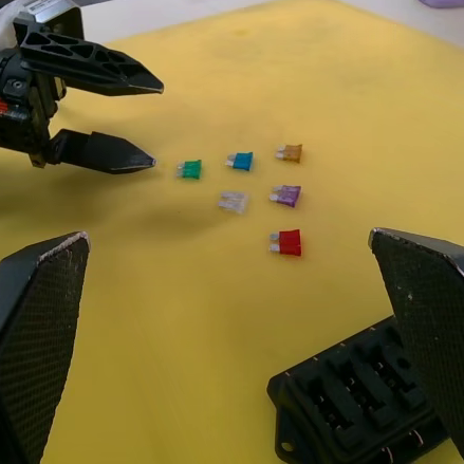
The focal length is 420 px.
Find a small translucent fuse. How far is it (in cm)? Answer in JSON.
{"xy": [285, 241], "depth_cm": 25.4}
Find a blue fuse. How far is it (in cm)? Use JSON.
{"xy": [239, 162], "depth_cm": 31.5}
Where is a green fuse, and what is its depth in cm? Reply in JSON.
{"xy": [189, 168], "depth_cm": 31.0}
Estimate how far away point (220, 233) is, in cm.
26.5
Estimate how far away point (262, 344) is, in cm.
20.9
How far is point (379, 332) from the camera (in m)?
0.181
